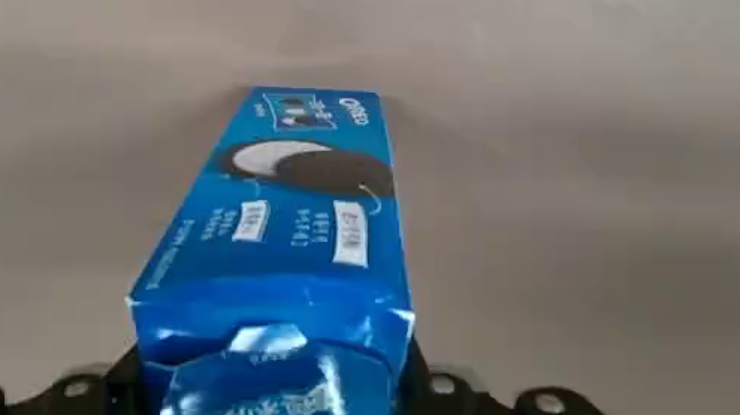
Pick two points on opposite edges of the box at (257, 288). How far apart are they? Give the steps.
True size ≈ 5.2 cm
Endpoints: (135, 285), (409, 292)
Size in pixels = √((409 − 135)² + (292 − 285)²) = 274 px
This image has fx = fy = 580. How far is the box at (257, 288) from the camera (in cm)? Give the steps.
Distance from the camera = focal length × true size ÷ size in pixels = 580 × 5.2 ÷ 274 = 11.0 cm
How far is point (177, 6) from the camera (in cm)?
27.8
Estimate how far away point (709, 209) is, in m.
0.326
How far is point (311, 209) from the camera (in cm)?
14.0
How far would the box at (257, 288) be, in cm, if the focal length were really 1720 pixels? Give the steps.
Distance from the camera = focal length × true size ÷ size in pixels = 1720 × 5.2 ÷ 274 = 32.6 cm
